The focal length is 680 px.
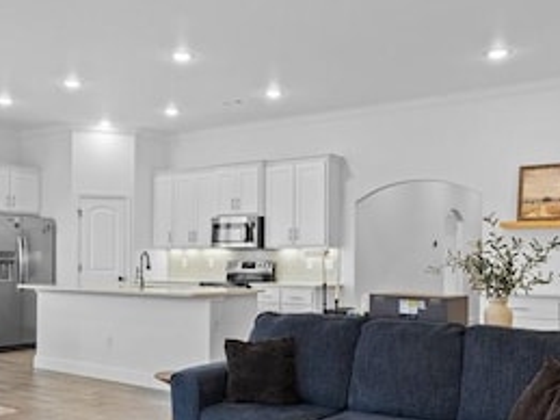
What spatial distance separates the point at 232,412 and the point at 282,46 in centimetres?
337

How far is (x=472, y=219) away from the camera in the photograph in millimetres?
7458

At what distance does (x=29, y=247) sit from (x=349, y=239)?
430 centimetres

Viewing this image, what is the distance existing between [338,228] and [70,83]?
3.40 m

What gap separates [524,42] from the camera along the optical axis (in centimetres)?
565

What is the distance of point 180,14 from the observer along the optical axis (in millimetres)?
5061

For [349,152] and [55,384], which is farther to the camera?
[349,152]

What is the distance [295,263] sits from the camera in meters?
8.60

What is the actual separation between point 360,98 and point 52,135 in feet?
14.4

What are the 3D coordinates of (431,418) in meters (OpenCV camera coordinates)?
(0.74, 1.03, 3.29)

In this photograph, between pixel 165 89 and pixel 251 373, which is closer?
pixel 251 373

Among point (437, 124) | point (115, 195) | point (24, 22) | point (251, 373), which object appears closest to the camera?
point (251, 373)

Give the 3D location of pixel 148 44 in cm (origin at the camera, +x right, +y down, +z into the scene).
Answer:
(-112, -138, 576)

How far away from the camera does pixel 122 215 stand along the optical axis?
928 centimetres

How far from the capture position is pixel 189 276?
31.2 ft

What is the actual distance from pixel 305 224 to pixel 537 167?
8.69 ft

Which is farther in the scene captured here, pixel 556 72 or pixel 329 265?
pixel 329 265

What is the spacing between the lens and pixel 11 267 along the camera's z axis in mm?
8763

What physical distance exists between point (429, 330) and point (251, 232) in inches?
202

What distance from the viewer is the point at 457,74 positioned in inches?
261

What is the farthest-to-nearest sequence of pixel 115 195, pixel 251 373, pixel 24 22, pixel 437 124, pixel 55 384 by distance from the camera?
pixel 115 195
pixel 437 124
pixel 55 384
pixel 24 22
pixel 251 373

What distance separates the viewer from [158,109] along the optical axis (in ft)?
26.9

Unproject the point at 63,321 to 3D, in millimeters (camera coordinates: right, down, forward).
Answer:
(-2290, 1182, 6994)
